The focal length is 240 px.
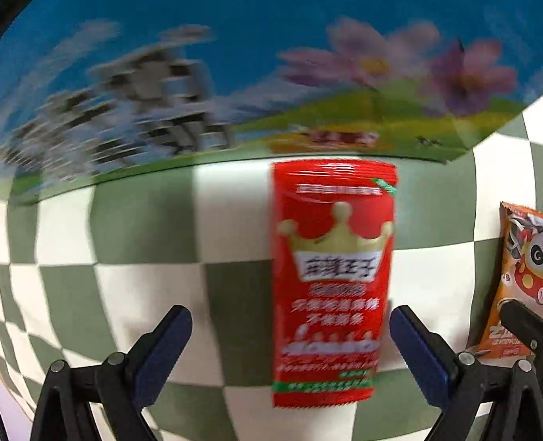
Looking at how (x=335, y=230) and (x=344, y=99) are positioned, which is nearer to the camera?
(x=344, y=99)

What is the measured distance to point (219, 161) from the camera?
117 millimetres

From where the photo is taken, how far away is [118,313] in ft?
0.40

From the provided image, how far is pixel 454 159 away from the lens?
105 millimetres

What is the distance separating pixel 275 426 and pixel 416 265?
0.13 m

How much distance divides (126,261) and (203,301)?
0.05 m

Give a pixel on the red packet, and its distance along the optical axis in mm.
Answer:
[329, 284], 97 mm

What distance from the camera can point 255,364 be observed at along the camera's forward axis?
111 mm

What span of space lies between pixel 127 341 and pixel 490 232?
9.07 inches

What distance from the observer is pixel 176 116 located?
0.08 meters

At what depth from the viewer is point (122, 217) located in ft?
0.39

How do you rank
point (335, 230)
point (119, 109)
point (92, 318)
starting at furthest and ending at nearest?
point (92, 318)
point (335, 230)
point (119, 109)

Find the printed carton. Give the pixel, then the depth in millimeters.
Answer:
(248, 38), 47 millimeters

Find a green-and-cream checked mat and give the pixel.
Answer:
(149,284)

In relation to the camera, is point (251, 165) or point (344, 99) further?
point (251, 165)

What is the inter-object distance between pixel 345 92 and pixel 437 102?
35 mm

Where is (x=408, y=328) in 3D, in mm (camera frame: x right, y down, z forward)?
(56, 44, 81)

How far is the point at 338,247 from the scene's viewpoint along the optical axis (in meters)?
0.10

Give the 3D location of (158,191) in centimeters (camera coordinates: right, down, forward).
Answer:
(-5.9, -1.6, 11.6)

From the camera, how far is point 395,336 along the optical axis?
0.298 ft
